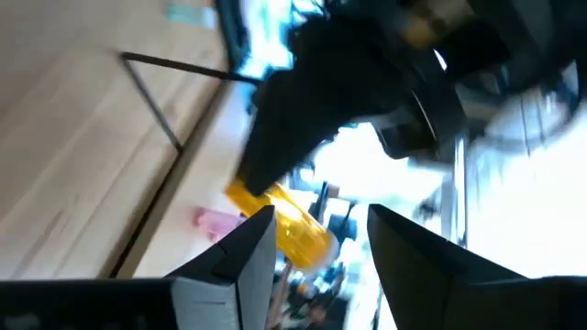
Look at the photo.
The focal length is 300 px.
Query: how much do we translate the arm in the plane perpendicular to the gripper's axis to target the bottle
Report lengths in meters. Return JSON. Count right and down as positive.
Result: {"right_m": -0.01, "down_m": 0.04}
Query: Advance the TCP 0.026 m along its approach direction: would it remain short of the bottle? Return JSON.
Result: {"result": true}
